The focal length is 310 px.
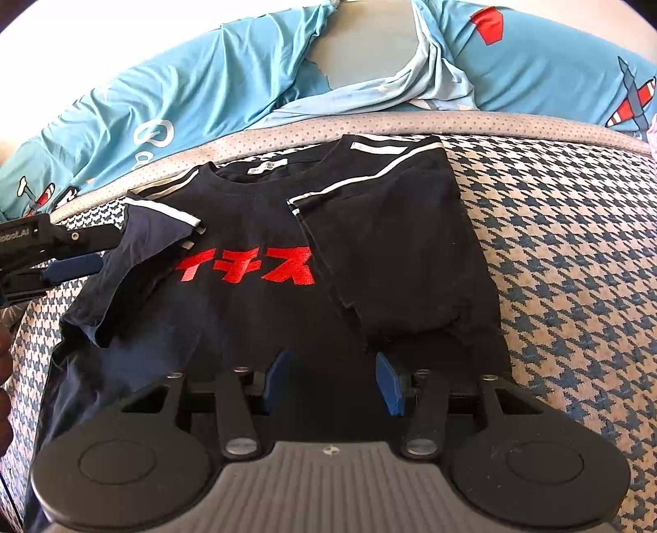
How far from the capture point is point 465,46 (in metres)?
0.26

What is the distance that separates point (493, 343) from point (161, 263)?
26.0 centimetres

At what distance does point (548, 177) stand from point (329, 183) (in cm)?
22.2

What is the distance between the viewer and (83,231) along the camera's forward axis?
15.6cm

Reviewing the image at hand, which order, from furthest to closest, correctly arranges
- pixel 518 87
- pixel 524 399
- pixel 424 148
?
pixel 518 87 > pixel 424 148 > pixel 524 399

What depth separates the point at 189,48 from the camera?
279 millimetres

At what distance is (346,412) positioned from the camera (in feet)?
0.51

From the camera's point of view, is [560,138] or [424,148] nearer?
[424,148]

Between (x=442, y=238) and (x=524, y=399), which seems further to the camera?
(x=442, y=238)

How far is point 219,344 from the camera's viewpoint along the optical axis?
0.621 ft

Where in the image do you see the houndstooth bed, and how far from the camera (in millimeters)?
[575,246], 189 millimeters

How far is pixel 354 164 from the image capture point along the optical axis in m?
0.27

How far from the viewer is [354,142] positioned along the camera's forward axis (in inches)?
11.23

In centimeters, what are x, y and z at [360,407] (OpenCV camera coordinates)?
(1.7, 6.6, 15.6)

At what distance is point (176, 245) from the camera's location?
246mm

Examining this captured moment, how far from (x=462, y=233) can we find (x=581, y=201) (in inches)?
6.20

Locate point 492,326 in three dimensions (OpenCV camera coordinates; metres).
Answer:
(0.095, 0.025, 0.160)

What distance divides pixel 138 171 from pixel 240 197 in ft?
0.74
